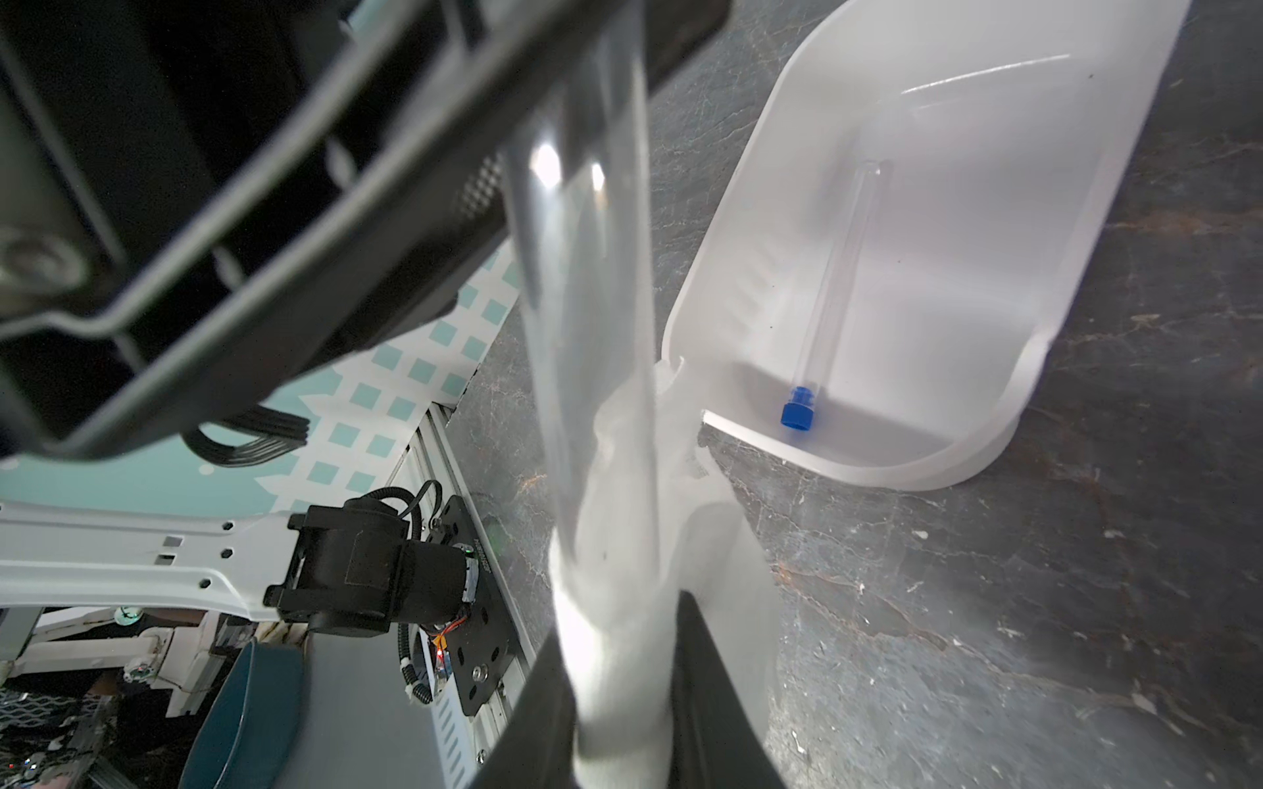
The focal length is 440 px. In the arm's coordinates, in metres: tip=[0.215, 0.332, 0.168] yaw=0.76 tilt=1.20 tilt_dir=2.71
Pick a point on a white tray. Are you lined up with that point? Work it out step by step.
White tray: pixel (855, 471)
Spot straight below the gripper: (873, 668)
Offset right in the picture ≈ 0.031 m (measured parallel to the ground, though from here the point appears left of the landing spot)
Offset up in the picture ≈ 0.055 m
Picture right, in the arm's axes = (cos(yaw), sin(yaw)) = (cos(0.76), sin(0.76)) = (0.725, 0.689)
Picture up, in the arm's axes = (-sin(yaw), cos(yaw)) = (-0.689, 0.725)
Move = offset right × picture right + offset up × picture up = 0.031 × (0.725, 0.689) + 0.055 × (-0.689, 0.725) = (-0.015, 0.061) m
Goal = tip + move = (0.215, 0.332) + (-0.015, 0.061) = (0.200, 0.393) m
Distance to move = √((-0.015)² + 0.061²) = 0.063 m
Lined up (within 0.02 m)? 0.063 ≥ 0.02, so no
